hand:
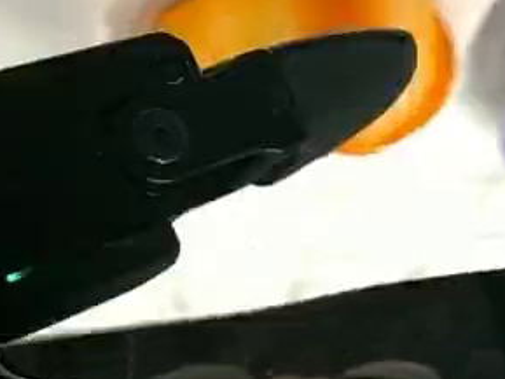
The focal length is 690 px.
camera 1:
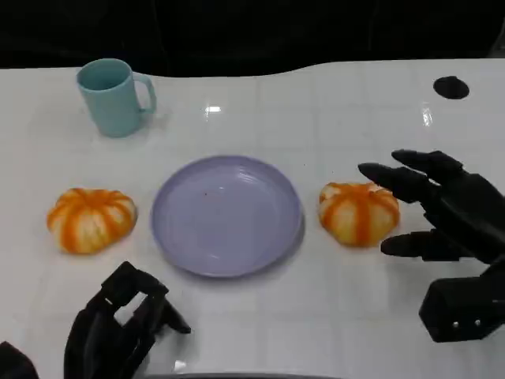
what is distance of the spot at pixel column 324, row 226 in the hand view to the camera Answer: 40.1 centimeters
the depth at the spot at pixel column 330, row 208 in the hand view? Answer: 37.7 centimeters
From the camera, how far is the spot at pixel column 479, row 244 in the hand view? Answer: 46.8 centimeters
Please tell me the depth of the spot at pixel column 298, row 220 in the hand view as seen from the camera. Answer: 38.7 centimeters
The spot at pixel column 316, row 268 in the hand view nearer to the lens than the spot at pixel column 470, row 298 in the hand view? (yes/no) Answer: yes
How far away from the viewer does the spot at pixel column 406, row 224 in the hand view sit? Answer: 41.5 centimeters
